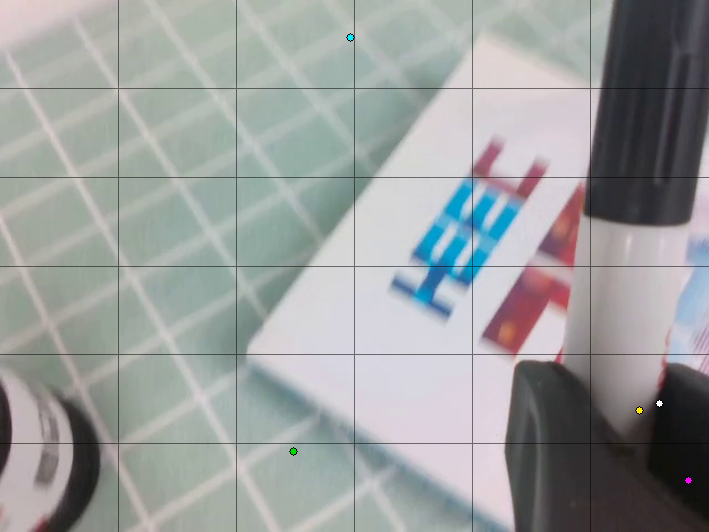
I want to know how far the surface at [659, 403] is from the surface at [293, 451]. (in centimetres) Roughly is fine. Roughly 26 centimetres.
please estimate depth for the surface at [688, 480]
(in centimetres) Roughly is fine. Roughly 10 centimetres.
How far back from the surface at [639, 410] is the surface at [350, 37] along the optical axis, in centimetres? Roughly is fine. Roughly 37 centimetres.
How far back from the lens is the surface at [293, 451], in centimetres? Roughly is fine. Roughly 34 centimetres.
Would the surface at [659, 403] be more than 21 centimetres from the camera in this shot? No.
